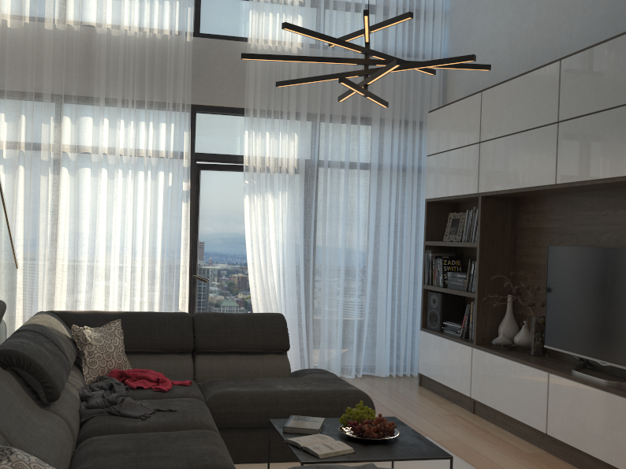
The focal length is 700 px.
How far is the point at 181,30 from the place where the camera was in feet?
20.1

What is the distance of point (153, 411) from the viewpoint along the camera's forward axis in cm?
338

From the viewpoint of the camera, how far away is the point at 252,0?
6.32 m

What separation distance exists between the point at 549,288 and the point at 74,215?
3.84m

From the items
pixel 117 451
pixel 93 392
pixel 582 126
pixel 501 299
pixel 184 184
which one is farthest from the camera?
pixel 184 184

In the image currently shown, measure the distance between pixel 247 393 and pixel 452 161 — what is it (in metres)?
2.88

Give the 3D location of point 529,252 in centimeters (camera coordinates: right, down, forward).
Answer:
(162, 14, 532)

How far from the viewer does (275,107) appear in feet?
20.9

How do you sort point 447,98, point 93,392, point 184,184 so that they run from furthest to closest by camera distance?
point 447,98 → point 184,184 → point 93,392

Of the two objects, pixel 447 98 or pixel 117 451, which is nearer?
pixel 117 451

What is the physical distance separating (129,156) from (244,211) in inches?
44.2

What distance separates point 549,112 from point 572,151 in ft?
1.25

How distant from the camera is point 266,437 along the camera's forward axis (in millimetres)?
3940

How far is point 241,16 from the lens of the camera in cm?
660

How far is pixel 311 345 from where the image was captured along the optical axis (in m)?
6.43

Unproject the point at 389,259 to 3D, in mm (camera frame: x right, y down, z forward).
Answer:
(720, 240, 6680)

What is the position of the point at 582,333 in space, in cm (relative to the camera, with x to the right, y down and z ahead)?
(169, 62, 447)

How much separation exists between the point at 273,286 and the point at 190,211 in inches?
41.2

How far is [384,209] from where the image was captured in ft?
21.7

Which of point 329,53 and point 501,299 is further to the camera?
point 329,53

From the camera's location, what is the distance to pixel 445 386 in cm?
587

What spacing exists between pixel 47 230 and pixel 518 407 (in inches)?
157

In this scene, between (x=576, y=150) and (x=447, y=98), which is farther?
(x=447, y=98)
